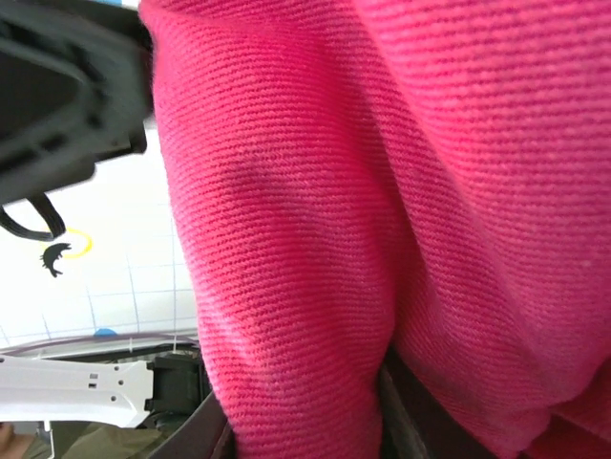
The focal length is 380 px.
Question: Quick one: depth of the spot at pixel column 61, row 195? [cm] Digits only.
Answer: 60.8

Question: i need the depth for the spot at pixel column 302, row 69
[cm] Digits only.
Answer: 7.1

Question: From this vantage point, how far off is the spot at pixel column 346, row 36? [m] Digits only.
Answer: 0.070

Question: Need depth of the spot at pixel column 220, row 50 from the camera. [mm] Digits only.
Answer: 70

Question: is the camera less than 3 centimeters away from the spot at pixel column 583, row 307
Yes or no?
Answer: No.

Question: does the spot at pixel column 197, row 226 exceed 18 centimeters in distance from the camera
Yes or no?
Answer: No.

